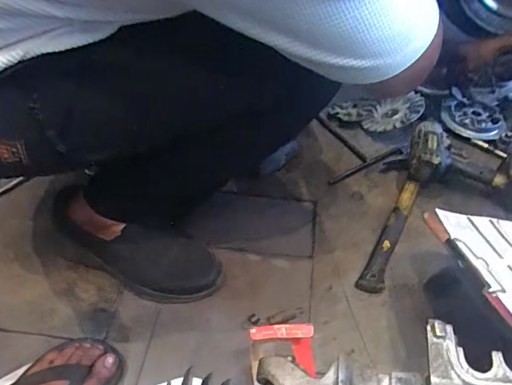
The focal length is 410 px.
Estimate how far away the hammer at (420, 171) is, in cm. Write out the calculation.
Edges: (439, 123), (375, 293)
True size across the view ≈ 30.3 cm
Apparent size = √((439 - 375)² + (293 - 123)²) = 182 px
Depth = focal length · true size / apparent size = 410 · 30.3 / 182 = 68.3 cm
